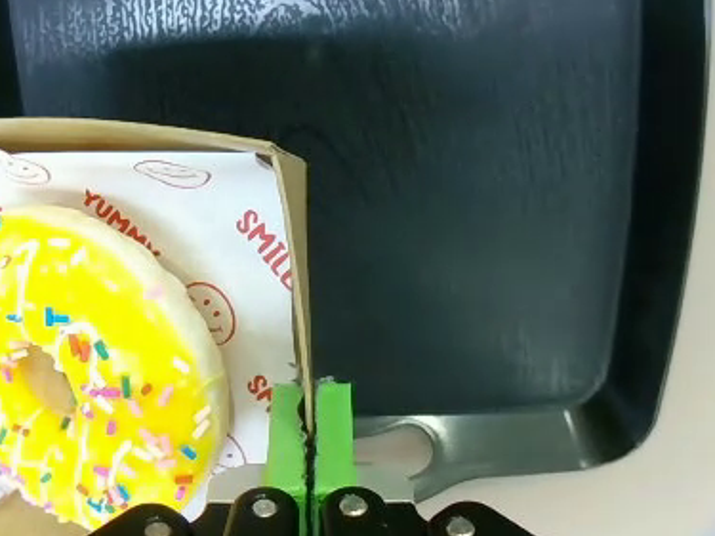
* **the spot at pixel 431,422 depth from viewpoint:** 319 millimetres
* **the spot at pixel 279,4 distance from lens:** 242 millimetres
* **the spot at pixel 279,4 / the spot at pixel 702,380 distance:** 267 millimetres
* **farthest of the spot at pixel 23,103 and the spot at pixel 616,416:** The spot at pixel 616,416
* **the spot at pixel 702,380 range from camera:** 319 millimetres
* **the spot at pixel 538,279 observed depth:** 290 millimetres
